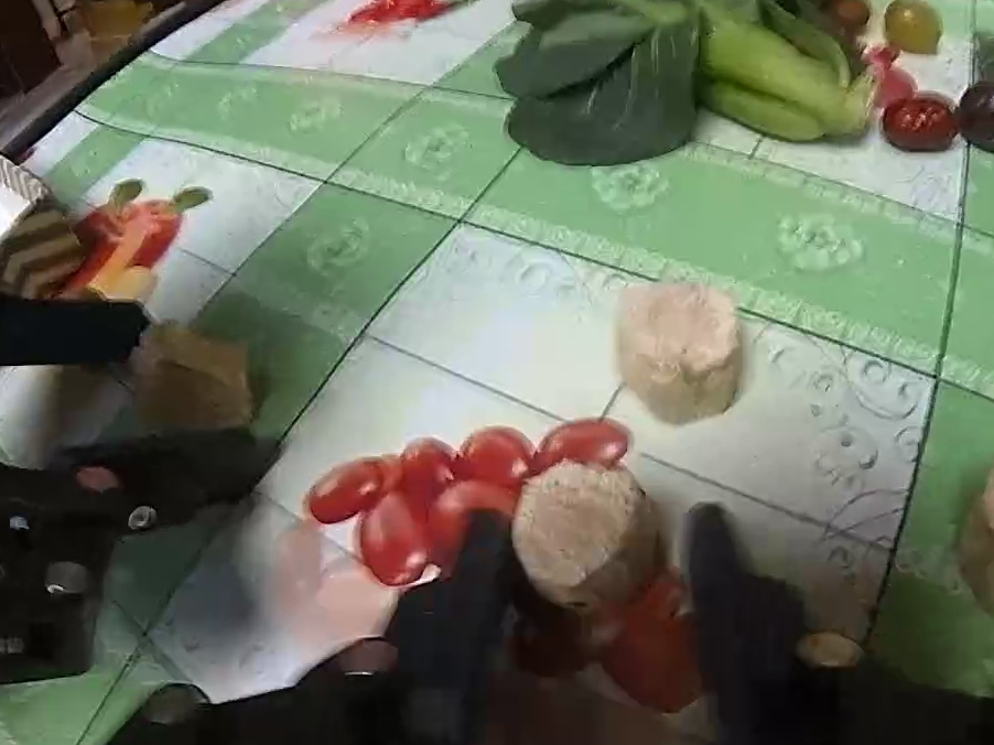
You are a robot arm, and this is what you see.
### The beige cylinder chunk at (581, 533): how wide? Tell me briefly.
To fit around the beige cylinder chunk at (581, 533), the fingers should spread 0.028 metres.

### At what distance from the camera does the beige cylinder chunk at (581, 533) appear? Tell me briefly.
The distance between the lens and the beige cylinder chunk at (581, 533) is 0.112 metres.

